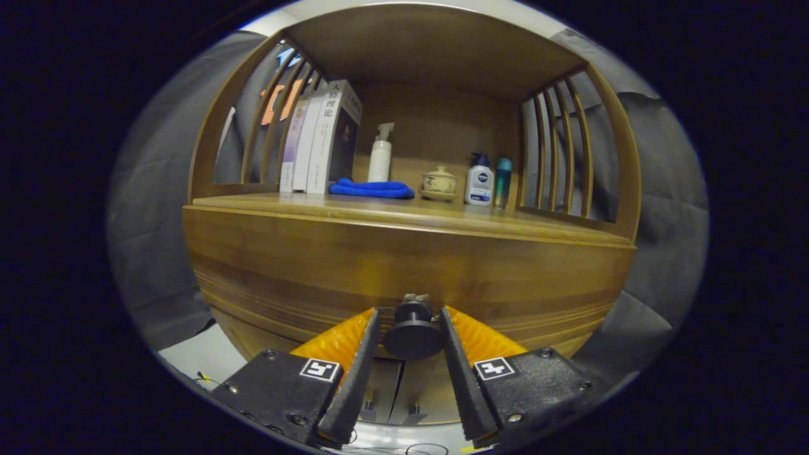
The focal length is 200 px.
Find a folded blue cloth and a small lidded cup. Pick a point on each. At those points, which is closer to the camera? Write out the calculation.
Folded blue cloth: at (373, 188), depth ≈ 32.5 cm
Small lidded cup: at (440, 182), depth ≈ 38.4 cm
Compare the depths: 32.5 < 38.4
Closer to the camera: folded blue cloth
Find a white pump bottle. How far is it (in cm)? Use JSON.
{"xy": [380, 155], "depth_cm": 40.0}
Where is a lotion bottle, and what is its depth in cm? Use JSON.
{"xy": [480, 182], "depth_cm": 41.9}
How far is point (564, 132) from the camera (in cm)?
24.7
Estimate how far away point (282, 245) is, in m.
0.12
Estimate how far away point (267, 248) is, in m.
0.12
